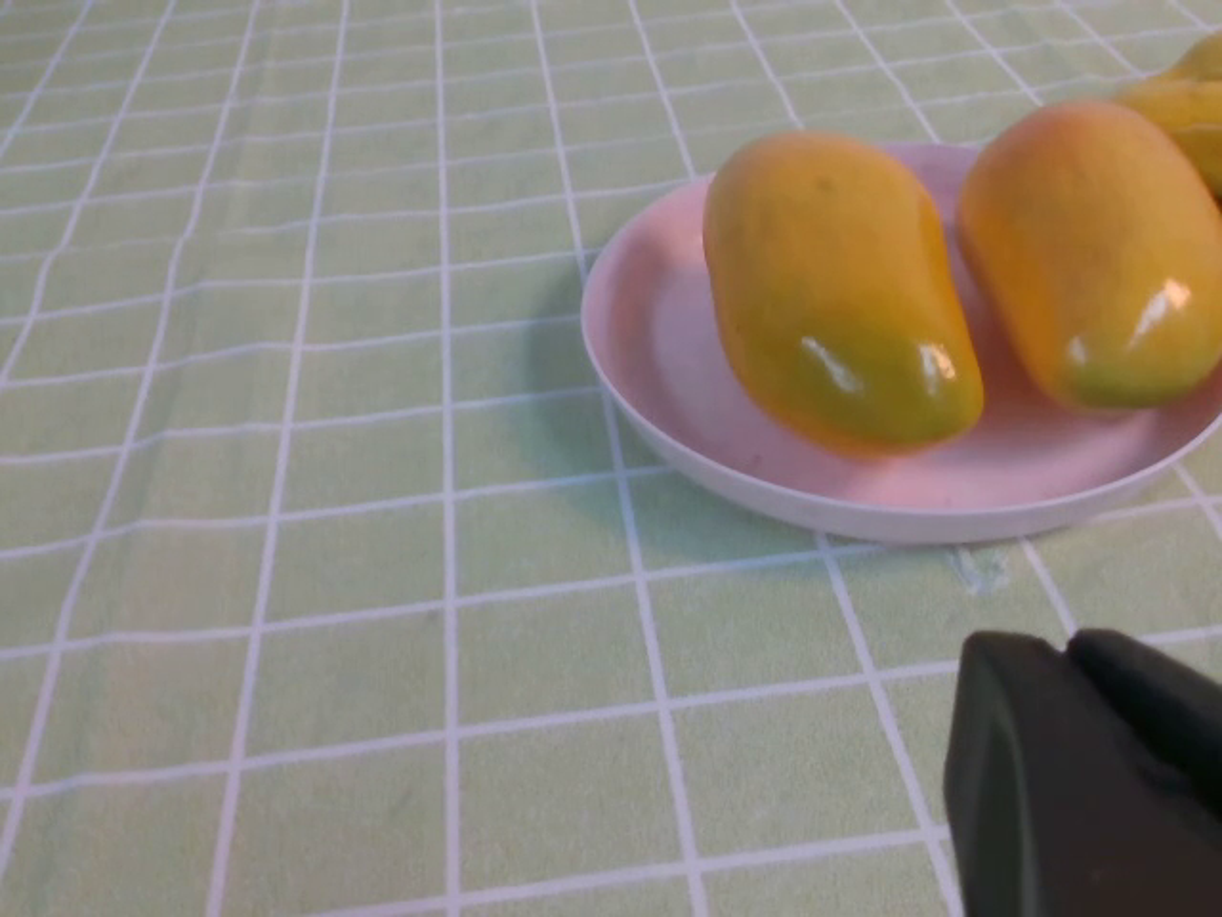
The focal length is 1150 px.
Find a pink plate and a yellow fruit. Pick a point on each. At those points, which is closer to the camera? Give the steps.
Pink plate: pixel (1037, 467), depth ≈ 30.9 cm
Yellow fruit: pixel (842, 325), depth ≈ 28.1 cm
Depths: 28.1 < 30.9
Closer to the camera: yellow fruit
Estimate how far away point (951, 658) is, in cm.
26.9
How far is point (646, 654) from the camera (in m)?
0.277
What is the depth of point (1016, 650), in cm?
10.6
